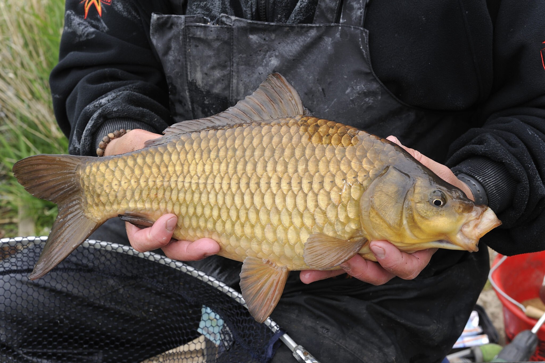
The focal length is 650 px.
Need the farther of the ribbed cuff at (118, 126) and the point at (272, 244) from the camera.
the ribbed cuff at (118, 126)
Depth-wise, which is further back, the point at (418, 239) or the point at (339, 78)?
the point at (339, 78)
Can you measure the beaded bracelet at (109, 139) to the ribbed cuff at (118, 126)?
28mm
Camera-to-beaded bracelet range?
735mm
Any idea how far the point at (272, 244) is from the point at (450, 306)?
249mm
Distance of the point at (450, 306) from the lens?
706mm
